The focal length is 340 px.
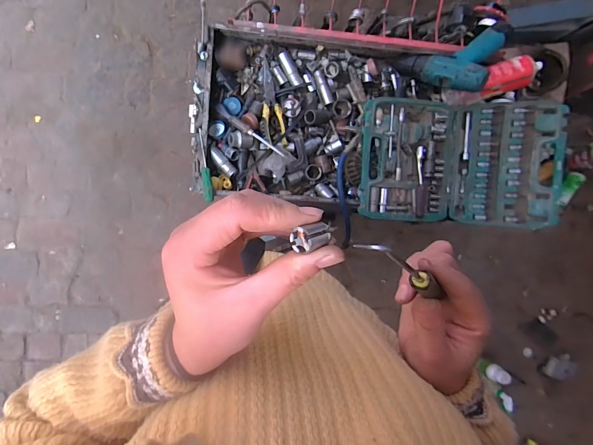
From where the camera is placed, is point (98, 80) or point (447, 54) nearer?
point (447, 54)

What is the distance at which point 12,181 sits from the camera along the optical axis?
122.9 cm

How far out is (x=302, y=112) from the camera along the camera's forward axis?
2.416ft

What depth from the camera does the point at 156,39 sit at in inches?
49.75

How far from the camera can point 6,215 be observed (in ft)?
4.029

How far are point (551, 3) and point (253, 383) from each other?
5.529 ft

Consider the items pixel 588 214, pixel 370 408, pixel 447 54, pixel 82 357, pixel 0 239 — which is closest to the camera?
pixel 370 408

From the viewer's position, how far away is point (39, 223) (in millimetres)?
1242

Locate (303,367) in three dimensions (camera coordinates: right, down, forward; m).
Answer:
(0.004, 0.110, 0.258)

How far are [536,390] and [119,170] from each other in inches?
87.12

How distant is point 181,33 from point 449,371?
144.0 centimetres

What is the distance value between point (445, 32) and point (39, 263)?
5.120 feet

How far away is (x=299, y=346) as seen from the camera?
0.279 m

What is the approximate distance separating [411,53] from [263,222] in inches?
27.22

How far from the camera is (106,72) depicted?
4.094ft

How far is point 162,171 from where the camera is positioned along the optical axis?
1331mm

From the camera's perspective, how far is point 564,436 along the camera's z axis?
1936 mm

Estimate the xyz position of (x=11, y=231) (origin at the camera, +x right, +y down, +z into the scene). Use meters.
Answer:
(-1.151, 0.036, 1.230)

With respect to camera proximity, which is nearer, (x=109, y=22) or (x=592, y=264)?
(x=109, y=22)

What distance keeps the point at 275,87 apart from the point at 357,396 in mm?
635

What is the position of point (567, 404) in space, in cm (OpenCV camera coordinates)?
(135.8, 92.9, 189.2)

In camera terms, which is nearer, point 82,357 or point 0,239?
point 82,357

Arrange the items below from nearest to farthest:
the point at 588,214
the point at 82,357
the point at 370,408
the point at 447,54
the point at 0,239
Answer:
the point at 370,408, the point at 82,357, the point at 447,54, the point at 0,239, the point at 588,214
